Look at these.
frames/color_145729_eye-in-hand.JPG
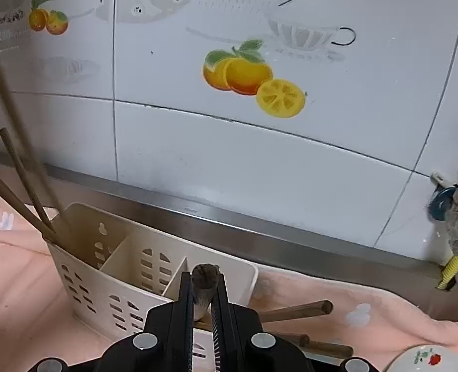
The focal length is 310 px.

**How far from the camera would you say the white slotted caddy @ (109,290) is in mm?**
234 mm.

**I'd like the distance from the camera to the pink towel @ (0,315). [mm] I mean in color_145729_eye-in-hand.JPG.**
285 mm.

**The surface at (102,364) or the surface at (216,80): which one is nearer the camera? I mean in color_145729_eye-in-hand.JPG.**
The surface at (102,364).

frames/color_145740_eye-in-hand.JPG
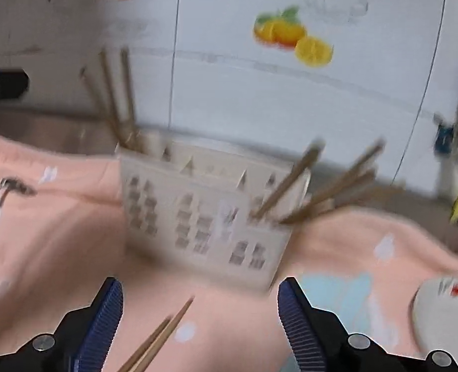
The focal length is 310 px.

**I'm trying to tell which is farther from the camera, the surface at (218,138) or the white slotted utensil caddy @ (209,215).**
The surface at (218,138).

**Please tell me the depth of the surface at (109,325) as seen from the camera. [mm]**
93 mm.

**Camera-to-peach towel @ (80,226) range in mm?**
389 mm.

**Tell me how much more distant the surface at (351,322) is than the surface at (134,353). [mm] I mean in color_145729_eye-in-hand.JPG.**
292 mm.

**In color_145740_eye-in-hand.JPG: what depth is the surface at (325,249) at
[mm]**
423 mm.

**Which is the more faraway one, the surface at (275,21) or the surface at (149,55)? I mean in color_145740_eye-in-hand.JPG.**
The surface at (149,55).

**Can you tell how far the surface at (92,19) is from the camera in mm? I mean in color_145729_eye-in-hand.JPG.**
264 mm.

